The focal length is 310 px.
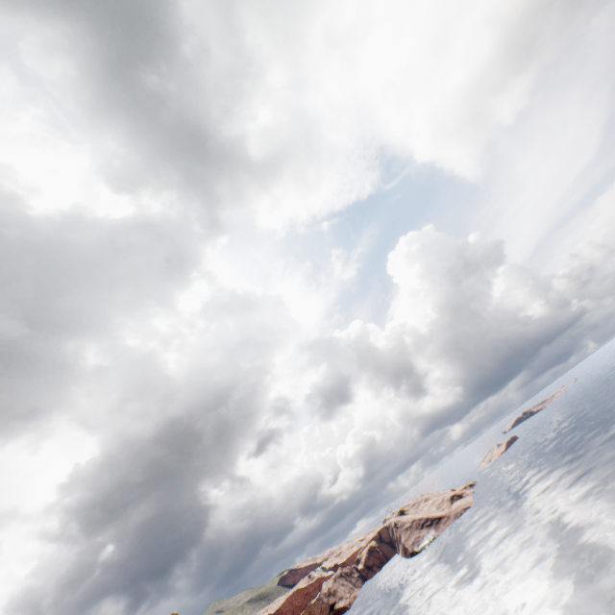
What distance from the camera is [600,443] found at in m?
76.1

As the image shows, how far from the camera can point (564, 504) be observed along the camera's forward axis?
195 feet

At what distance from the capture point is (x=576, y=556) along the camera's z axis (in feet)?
140

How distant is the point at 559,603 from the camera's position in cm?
3691

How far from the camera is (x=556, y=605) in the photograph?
36.9 metres

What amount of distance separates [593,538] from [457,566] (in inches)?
1416

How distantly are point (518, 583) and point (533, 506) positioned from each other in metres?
29.7

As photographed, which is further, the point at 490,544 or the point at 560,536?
the point at 490,544

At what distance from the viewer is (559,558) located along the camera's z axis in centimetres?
4494

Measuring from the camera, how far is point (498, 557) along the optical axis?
58.9m

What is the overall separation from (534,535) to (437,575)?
28566 millimetres

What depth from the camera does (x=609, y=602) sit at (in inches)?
1265

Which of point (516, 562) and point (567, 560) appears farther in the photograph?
point (516, 562)

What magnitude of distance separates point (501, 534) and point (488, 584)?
19.8 m

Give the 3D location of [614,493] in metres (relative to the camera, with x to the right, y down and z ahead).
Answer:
(50.58, 30.63, 50.66)

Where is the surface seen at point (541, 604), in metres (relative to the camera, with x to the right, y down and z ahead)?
(29.65, 37.69, 38.97)

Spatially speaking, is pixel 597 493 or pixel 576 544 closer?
pixel 576 544

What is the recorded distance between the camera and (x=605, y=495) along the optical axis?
5194 centimetres

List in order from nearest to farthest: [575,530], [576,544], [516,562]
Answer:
[576,544] < [575,530] < [516,562]

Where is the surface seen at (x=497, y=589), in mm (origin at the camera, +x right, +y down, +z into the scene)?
(30358, 45114, 49188)

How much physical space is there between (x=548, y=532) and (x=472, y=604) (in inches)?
720

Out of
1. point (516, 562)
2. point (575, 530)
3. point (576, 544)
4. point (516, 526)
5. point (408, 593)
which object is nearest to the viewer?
point (576, 544)

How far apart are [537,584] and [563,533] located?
481 inches
